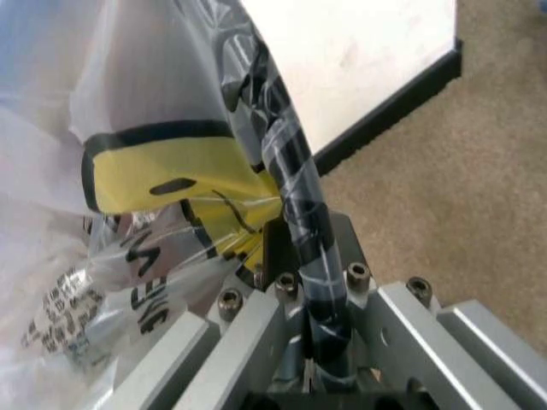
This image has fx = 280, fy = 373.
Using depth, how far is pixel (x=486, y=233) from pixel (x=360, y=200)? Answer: Approx. 19.0 centimeters.
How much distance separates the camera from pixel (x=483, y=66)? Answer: Approx. 49.2 centimeters.
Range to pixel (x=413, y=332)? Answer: Approx. 6.8 centimeters.
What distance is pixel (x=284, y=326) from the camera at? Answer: Approx. 8.6 centimeters.
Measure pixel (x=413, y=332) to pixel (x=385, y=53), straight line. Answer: Approx. 45.6 centimeters.
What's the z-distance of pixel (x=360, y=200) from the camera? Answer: Approx. 50.9 centimeters.
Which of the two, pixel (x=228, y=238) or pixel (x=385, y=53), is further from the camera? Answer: Pixel (x=385, y=53).
